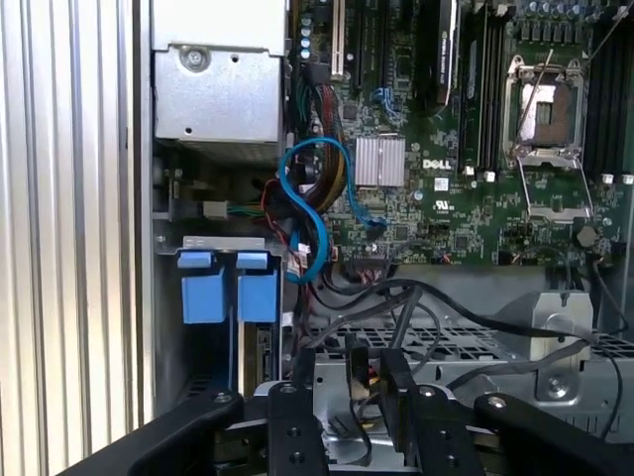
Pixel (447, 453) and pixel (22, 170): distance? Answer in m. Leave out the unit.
0.411
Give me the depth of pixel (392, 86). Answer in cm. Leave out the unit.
34.6
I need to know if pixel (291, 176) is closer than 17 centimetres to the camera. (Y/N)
N
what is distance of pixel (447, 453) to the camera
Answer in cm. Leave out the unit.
8.2
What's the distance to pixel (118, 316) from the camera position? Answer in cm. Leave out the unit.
36.9
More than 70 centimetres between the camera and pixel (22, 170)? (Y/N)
N
